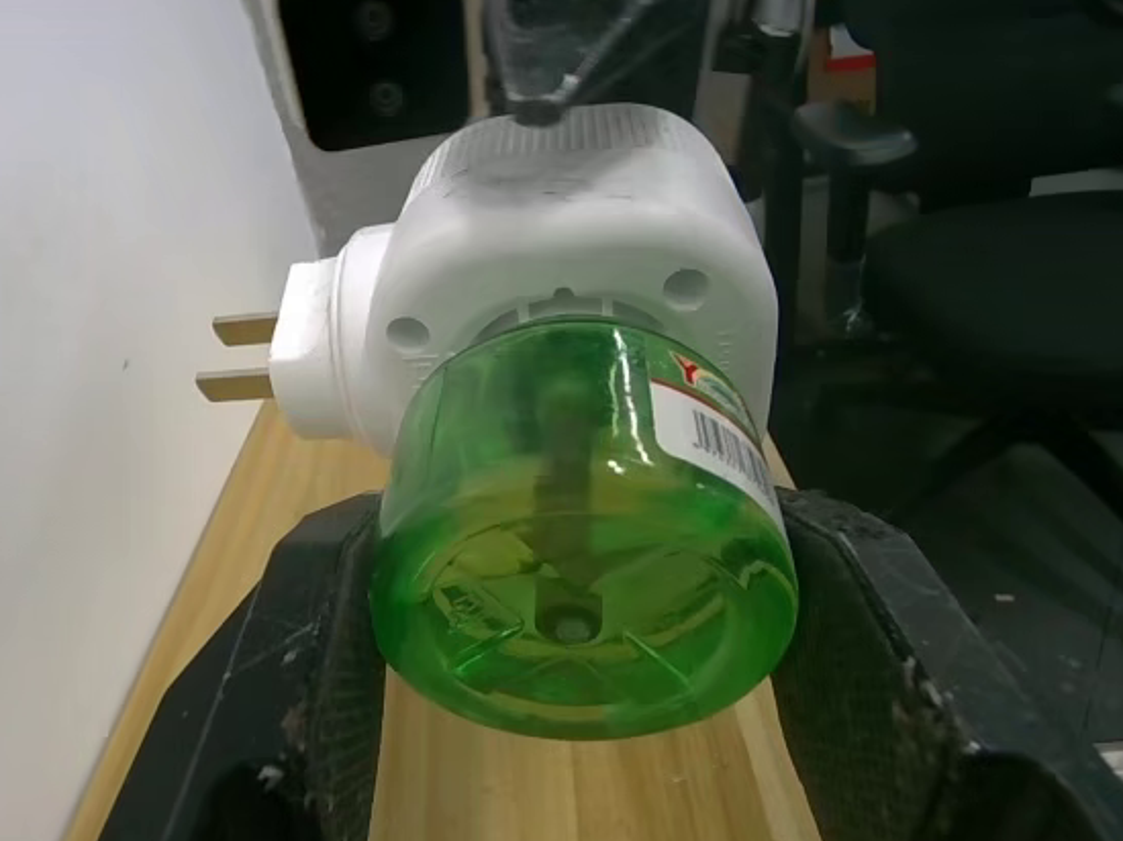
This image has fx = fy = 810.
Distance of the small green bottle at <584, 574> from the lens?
7.7 centimeters.
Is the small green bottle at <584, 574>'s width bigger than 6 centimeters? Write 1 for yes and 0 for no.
0
